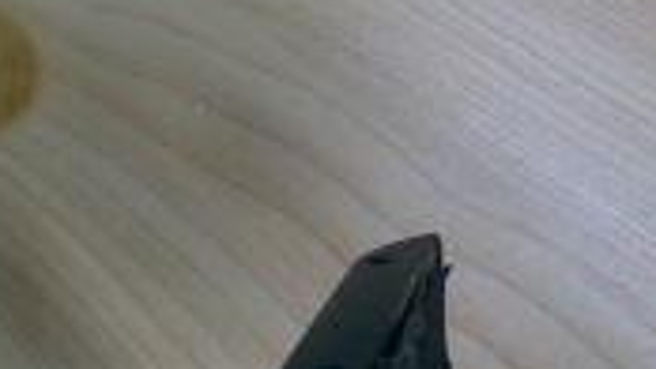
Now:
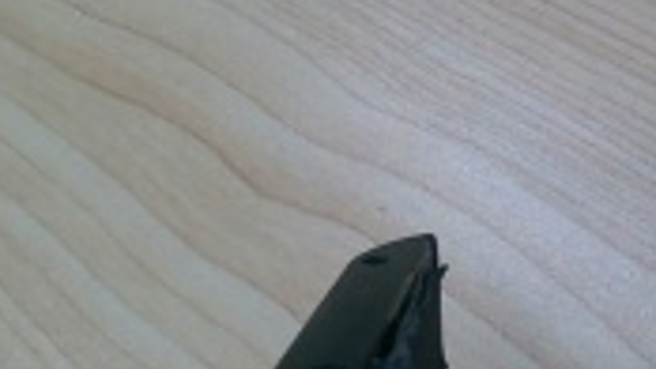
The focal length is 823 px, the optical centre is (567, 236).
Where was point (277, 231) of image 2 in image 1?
hidden
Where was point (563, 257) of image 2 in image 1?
[623, 349]
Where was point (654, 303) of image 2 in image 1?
out of view
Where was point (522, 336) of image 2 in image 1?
out of view
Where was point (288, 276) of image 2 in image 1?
hidden
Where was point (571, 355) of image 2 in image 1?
out of view
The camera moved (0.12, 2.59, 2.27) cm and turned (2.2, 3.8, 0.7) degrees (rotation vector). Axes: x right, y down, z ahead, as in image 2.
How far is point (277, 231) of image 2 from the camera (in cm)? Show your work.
Same point in image 1: hidden, so can't triangulate
Depth by eye ≈ 14.9 cm
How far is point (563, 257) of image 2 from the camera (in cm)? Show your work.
Same point in image 1: (623, 349)
Lens distortion: small
With the camera's turn undone = (623, 349) rotated by (-2.2, -3.8, -0.7) degrees = (570, 381)
Shift in y = 381 − 257 = 124 px
Pixels from centre = 381 − 236 = 145 px
Depth = (focal length × move down − pixels from centre × move ahead) / shift = (823 × 2.59 − 145 × 2.27) / 124 = (2131.57 − 329.15) / 124 = 1802.42 / 124 = 14.5 cm
